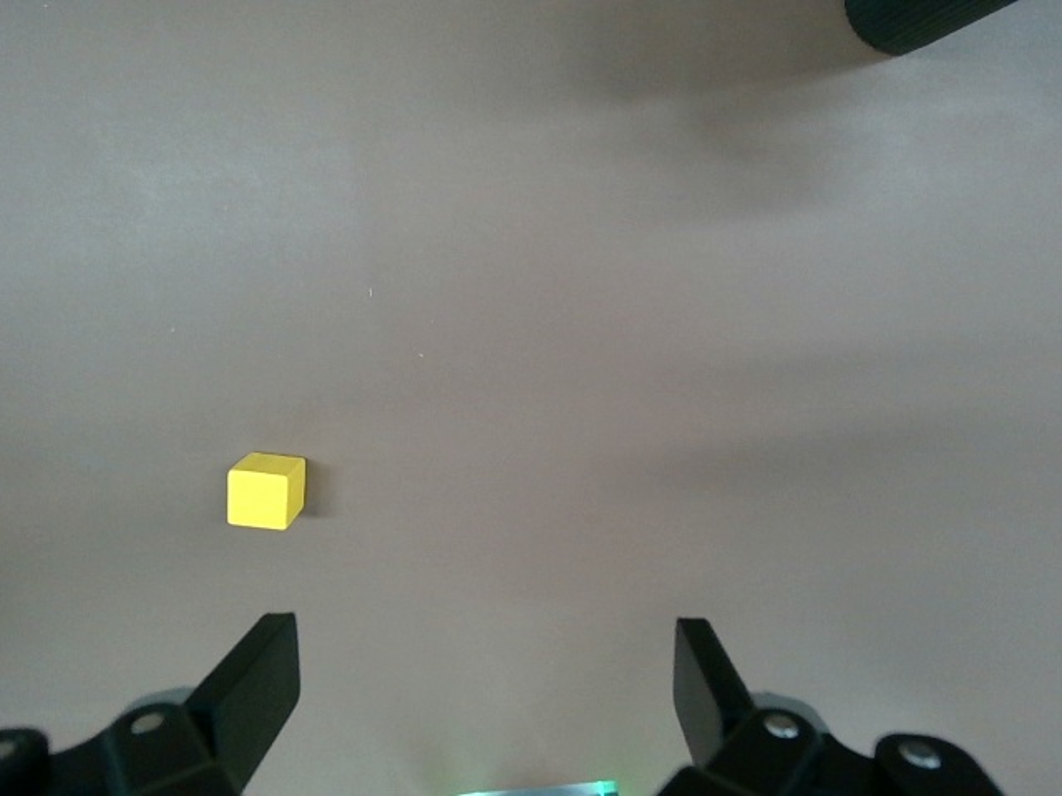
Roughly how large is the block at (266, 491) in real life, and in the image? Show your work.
Physical span ≈ 6.3 cm
Edge pixels: (228, 491), (306, 491)
Span in the image = 306 - 228 = 78 px
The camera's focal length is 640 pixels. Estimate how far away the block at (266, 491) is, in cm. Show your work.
Depth = focal length · physical span / span in the image = 640 · 6.3 / 78 = 51.7 cm
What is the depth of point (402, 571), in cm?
60.7
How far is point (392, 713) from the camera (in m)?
0.646
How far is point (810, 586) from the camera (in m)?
0.622
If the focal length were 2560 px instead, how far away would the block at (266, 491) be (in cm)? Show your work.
Depth = focal length · physical span / span in the image = 2560 · 6.3 / 78 = 206.8 cm
